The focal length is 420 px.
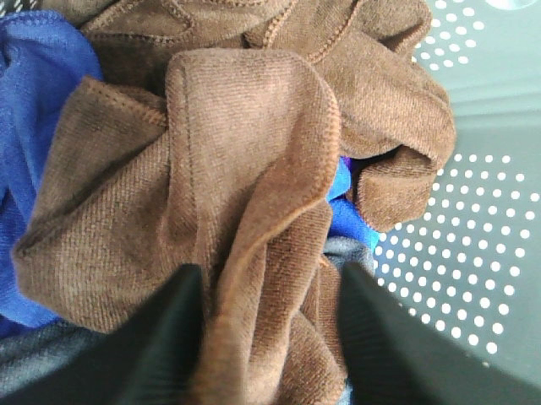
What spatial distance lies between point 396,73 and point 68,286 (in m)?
0.182

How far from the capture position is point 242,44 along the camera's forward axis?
0.663 feet

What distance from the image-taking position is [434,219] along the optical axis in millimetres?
270

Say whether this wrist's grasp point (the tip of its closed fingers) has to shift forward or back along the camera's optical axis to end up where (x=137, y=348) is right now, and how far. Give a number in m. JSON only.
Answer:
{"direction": "back", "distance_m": 0.045}

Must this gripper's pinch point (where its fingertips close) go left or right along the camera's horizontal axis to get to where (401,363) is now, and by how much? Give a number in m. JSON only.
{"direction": "right", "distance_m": 0.023}

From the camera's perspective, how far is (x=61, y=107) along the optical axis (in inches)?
6.18

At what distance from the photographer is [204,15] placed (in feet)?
0.627

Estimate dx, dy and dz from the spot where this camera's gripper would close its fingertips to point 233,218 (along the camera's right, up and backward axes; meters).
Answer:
(-0.012, 0.020, -0.027)

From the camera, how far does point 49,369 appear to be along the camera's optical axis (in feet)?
0.515

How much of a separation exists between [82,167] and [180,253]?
0.044 metres

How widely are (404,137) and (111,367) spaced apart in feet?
0.639

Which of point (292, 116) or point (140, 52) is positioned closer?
point (292, 116)

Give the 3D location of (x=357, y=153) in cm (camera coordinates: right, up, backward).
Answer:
(5.6, 2.0, -26.5)

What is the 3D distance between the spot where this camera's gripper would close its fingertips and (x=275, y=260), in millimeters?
39

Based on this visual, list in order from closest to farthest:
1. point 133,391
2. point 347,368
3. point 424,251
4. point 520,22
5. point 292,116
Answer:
point 133,391
point 347,368
point 292,116
point 520,22
point 424,251

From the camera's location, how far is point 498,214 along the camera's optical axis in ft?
0.785

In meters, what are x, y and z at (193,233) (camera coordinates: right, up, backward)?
(-0.026, -0.017, -0.145)

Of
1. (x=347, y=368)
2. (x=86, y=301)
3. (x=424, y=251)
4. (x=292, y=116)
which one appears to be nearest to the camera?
(x=347, y=368)

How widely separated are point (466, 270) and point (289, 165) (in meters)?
0.152

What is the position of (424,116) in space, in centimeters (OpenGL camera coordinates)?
(8.3, 3.6, -22.3)

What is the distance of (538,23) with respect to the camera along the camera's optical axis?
0.675ft

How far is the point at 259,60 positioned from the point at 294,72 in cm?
1.5

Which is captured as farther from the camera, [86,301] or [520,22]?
[520,22]

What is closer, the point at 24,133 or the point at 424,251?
the point at 24,133

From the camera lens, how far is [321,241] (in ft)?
0.568

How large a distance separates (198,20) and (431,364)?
0.170 meters

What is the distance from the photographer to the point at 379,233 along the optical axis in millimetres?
297
